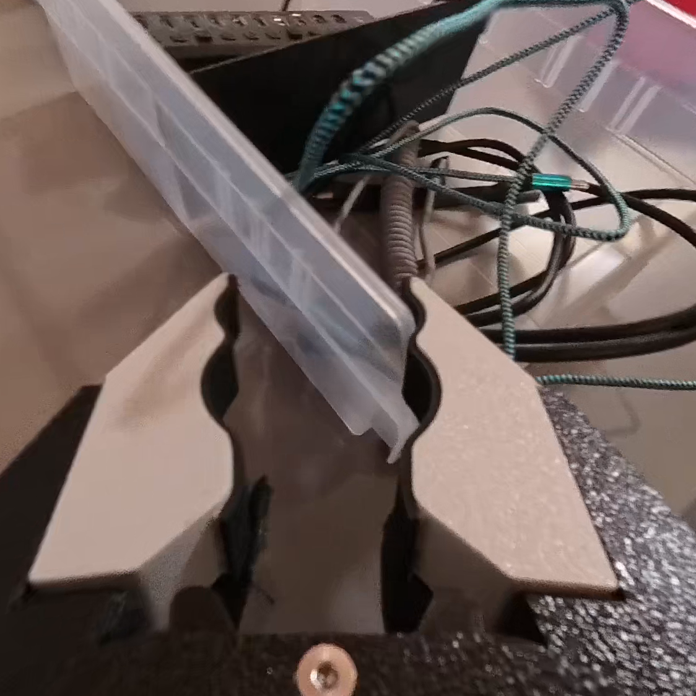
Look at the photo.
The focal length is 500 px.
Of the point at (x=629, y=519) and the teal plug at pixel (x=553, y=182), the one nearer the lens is the point at (x=629, y=519).
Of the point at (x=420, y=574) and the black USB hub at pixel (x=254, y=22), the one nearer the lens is the point at (x=420, y=574).
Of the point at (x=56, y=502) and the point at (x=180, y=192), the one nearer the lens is the point at (x=56, y=502).
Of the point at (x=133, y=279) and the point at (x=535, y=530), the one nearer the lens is the point at (x=535, y=530).
